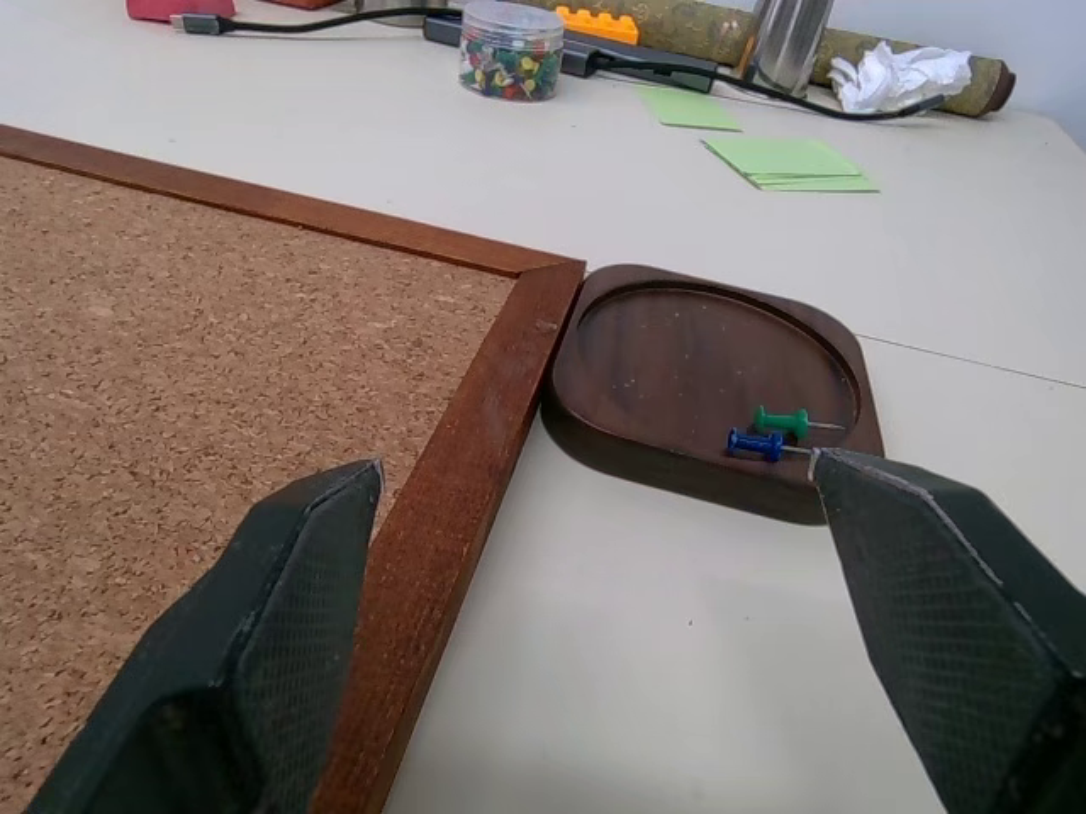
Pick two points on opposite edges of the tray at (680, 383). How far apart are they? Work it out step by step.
Physical size ~ 9.0 cm
Endpoints: (553, 351), (879, 433)
Size in the image = sqrt((879 - 553)**2 + (433 - 351)**2) = 336 px
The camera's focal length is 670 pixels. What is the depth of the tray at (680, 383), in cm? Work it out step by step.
Depth = focal length * physical size / size in the image = 670 * 9.0 / 336 = 17.9 cm
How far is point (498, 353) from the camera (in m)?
0.174
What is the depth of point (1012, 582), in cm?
6.4
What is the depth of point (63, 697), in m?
0.098
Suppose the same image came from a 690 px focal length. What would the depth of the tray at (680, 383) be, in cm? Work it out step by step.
Depth = focal length * physical size / size in the image = 690 * 9.0 / 336 = 18.5 cm
